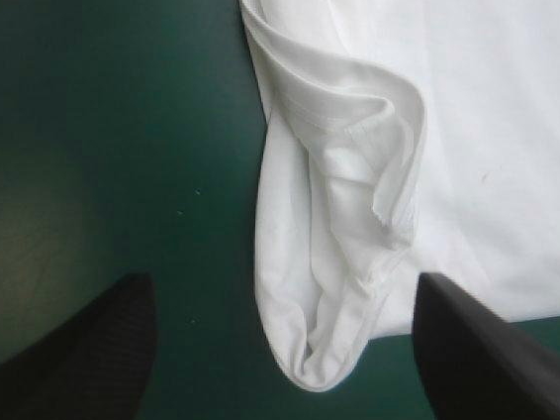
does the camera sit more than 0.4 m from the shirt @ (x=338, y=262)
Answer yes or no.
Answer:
No
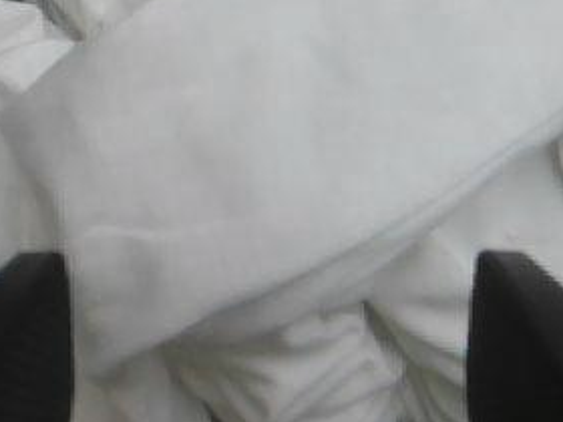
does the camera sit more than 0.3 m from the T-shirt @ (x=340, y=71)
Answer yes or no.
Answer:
No
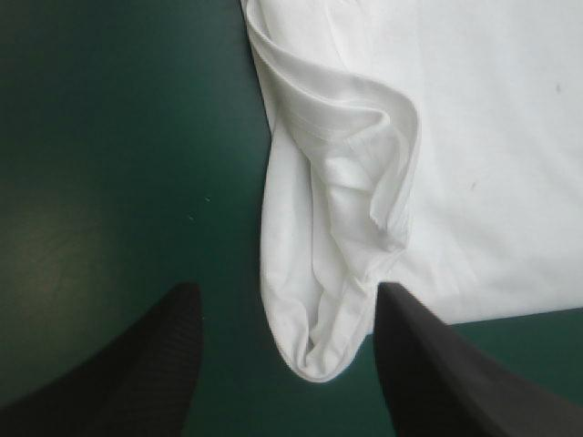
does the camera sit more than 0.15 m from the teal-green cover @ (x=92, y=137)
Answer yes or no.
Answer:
Yes
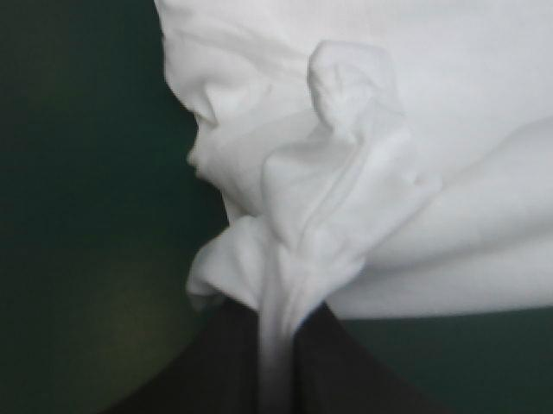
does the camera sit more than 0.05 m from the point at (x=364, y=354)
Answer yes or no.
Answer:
Yes
